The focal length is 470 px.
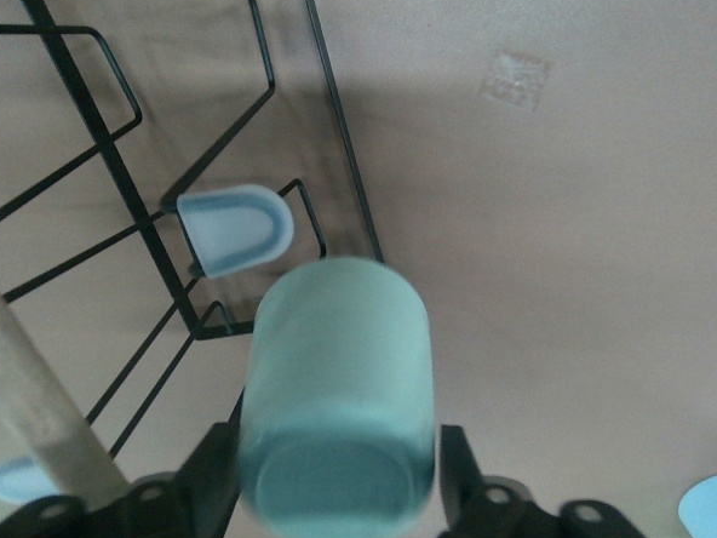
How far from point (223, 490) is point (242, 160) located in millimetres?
171

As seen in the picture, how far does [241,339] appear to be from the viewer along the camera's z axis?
0.313 m

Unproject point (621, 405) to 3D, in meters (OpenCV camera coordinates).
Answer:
(0.180, 0.093, 0.311)

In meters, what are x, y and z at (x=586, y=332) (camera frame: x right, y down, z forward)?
(0.143, 0.040, 0.288)

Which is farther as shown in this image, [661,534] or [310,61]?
[661,534]

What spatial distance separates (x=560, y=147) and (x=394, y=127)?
8.6cm

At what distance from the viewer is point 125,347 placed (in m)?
0.324

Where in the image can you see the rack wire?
(346, 138)

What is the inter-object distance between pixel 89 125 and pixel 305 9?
128mm

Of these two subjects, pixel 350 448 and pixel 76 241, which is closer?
pixel 350 448

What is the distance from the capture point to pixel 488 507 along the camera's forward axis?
10.6cm

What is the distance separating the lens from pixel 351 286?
173 mm

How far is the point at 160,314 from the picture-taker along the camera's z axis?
0.309 metres

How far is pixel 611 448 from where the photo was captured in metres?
0.330

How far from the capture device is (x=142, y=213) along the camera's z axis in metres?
0.272

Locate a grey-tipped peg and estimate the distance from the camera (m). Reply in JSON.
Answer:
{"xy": [235, 228], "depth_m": 0.110}

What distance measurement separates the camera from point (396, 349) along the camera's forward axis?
5.95 inches

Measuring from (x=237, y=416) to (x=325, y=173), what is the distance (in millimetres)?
174

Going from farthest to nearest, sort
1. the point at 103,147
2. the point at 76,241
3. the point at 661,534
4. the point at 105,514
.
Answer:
1. the point at 661,534
2. the point at 76,241
3. the point at 103,147
4. the point at 105,514
